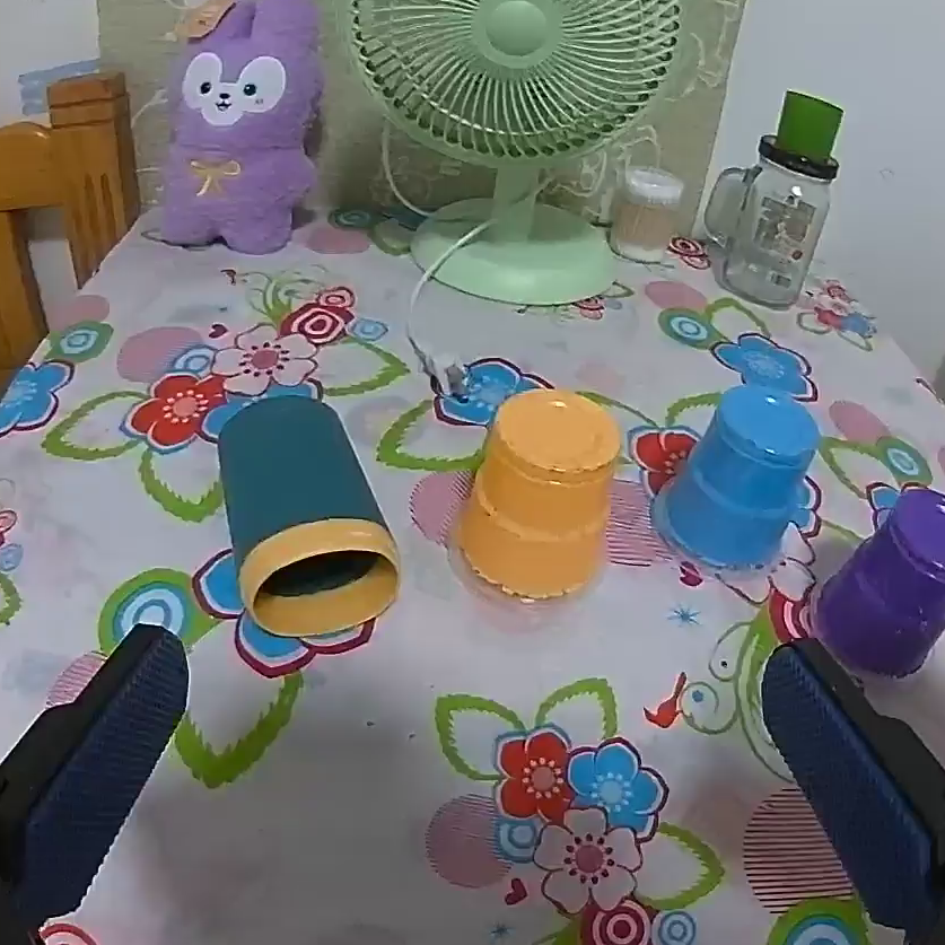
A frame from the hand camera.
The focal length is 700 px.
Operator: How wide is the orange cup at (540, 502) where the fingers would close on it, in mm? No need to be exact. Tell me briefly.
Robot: I'd put it at 59 mm.
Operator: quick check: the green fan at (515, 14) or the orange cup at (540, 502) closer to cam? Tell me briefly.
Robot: Looks like the orange cup.
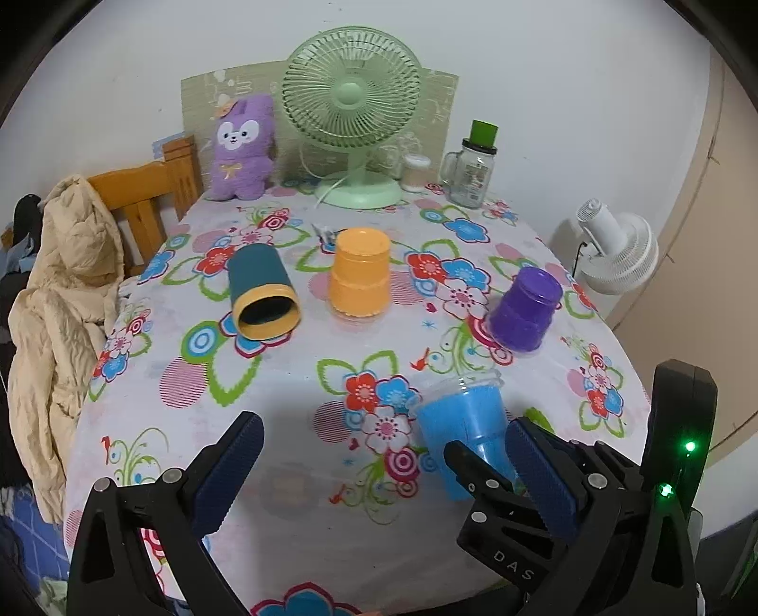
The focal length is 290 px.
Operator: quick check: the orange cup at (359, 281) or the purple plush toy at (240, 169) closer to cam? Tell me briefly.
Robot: Looks like the orange cup.
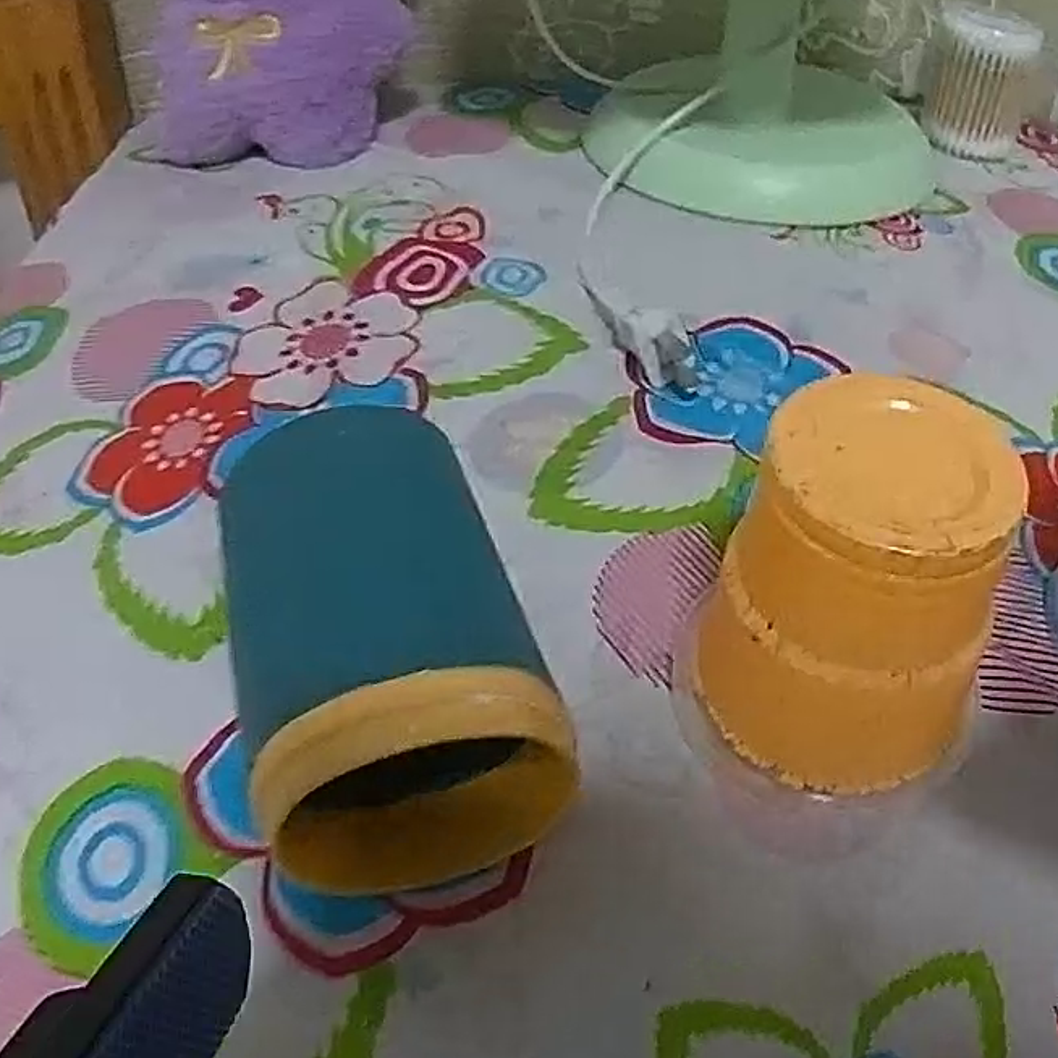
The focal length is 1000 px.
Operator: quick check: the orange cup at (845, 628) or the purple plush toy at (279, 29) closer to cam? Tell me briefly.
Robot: Looks like the orange cup.
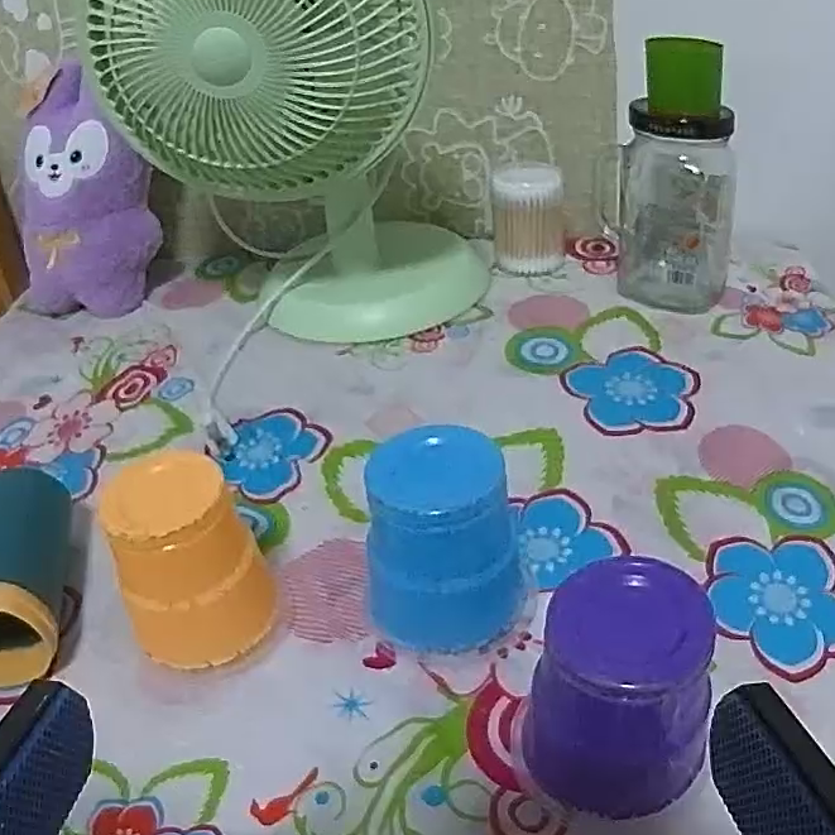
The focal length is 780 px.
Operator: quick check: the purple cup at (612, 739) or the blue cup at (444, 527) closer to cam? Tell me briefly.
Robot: Looks like the purple cup.
